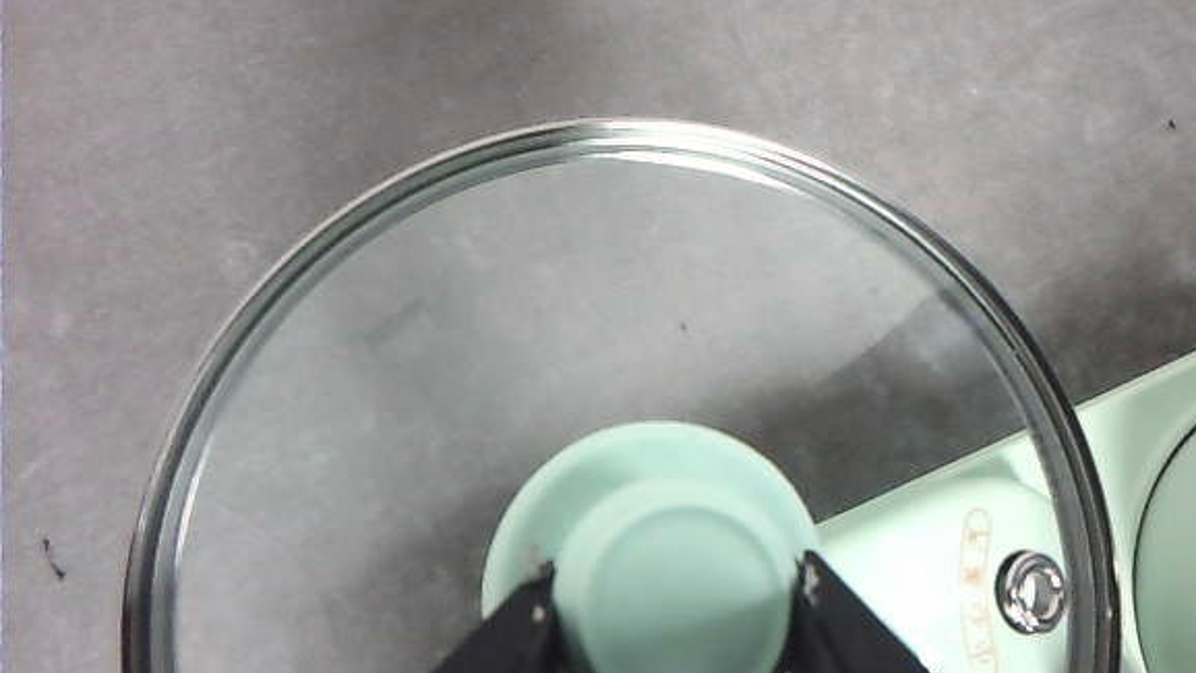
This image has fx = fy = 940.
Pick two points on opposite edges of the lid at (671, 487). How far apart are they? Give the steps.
Actual size: about 15.0 cm
Edges: (152, 487), (1095, 487)
Size in the image = 1095 - 152 = 943 px
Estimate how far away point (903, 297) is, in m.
0.370
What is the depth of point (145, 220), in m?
0.348
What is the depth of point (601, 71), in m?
0.376
